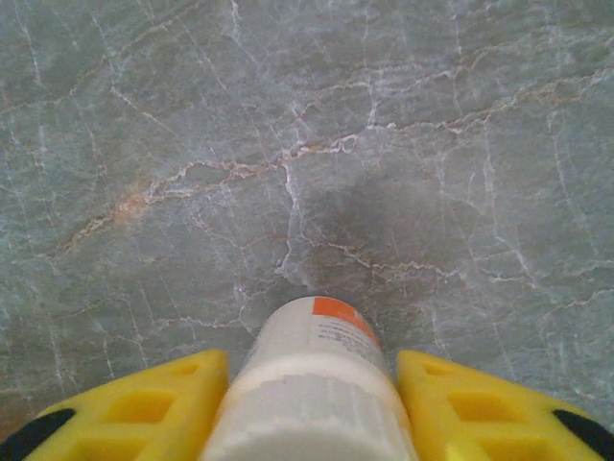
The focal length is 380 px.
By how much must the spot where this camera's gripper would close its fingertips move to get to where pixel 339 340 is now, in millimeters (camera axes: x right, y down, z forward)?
(6, -10, -11)

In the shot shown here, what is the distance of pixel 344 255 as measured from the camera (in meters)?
0.14

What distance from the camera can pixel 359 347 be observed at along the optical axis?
83 mm

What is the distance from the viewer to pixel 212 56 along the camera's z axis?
0.448ft

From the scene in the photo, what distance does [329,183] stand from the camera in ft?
0.44

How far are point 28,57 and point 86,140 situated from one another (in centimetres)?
3.9

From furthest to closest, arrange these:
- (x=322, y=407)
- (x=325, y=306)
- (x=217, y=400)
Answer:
(x=325, y=306) > (x=217, y=400) > (x=322, y=407)

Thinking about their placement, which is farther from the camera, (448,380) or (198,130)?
(198,130)

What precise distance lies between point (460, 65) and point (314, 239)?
0.260 ft

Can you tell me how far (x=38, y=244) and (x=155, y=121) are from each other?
0.07 metres

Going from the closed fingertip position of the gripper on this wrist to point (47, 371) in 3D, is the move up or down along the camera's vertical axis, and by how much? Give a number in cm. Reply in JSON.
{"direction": "down", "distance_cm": 2.2}

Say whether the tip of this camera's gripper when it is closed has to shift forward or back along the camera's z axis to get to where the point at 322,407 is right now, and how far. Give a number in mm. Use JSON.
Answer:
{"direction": "back", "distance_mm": 33}

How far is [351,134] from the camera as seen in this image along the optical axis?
13.3 centimetres

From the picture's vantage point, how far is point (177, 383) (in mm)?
73

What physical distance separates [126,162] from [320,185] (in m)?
0.07

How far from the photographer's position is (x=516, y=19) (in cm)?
12.7

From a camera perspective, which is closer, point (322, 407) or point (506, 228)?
point (322, 407)

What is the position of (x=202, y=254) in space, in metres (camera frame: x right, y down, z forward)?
(-0.040, 0.010, 0.140)

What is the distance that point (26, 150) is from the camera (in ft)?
0.47

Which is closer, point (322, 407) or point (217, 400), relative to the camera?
point (322, 407)

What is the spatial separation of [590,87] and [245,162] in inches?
4.80

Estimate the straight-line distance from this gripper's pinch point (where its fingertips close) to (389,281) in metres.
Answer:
0.05

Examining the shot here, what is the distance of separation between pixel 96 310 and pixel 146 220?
0.04 metres

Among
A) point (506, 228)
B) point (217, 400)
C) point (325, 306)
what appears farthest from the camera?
point (506, 228)

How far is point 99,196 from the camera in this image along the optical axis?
0.14 m

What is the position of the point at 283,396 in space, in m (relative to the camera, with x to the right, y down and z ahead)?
(-0.005, 0.029, 0.063)

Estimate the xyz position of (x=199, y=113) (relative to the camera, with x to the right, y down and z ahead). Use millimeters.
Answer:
(-41, -42, 138)
